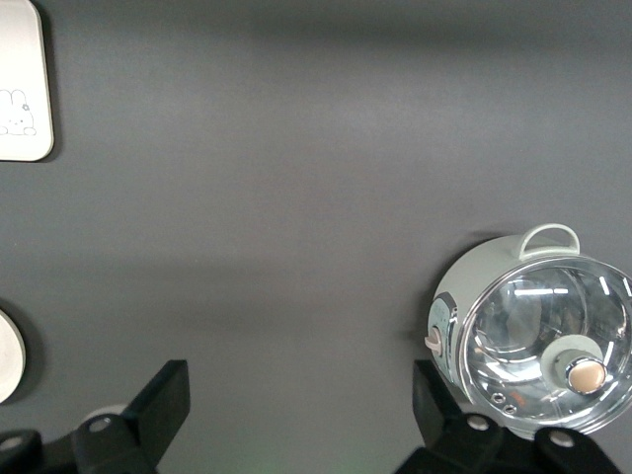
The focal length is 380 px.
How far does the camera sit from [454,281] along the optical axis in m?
0.532

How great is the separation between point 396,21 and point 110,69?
404 mm

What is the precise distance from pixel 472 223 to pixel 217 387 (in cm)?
48.3

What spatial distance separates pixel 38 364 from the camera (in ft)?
2.045

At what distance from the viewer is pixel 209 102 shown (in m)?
0.539

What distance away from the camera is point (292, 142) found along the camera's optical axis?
54.9 cm

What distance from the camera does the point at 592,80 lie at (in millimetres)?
528

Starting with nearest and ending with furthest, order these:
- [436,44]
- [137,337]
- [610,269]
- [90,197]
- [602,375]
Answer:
1. [602,375]
2. [610,269]
3. [436,44]
4. [90,197]
5. [137,337]

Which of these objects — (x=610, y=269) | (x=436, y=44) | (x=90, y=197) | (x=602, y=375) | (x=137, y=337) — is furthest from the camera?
(x=137, y=337)

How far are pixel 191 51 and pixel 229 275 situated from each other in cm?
32.4

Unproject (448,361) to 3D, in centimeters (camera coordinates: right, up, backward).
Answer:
(17.0, -16.1, -49.6)

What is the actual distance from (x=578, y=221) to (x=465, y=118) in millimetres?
234

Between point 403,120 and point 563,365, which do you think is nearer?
point 563,365

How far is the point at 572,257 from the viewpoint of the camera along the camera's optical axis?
455mm

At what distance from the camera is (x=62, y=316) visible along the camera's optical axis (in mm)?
606

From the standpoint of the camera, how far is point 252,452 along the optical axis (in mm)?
653

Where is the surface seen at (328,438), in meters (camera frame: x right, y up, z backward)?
(0.017, -0.341, -0.647)

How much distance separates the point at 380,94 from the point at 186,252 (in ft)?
1.211

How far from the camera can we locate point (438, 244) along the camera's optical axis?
57.8 cm

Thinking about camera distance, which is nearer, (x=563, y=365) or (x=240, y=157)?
(x=563, y=365)

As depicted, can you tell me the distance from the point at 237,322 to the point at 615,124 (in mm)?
630

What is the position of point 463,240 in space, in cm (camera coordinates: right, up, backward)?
(21.9, -0.3, -57.6)

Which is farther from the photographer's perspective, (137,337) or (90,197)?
(137,337)
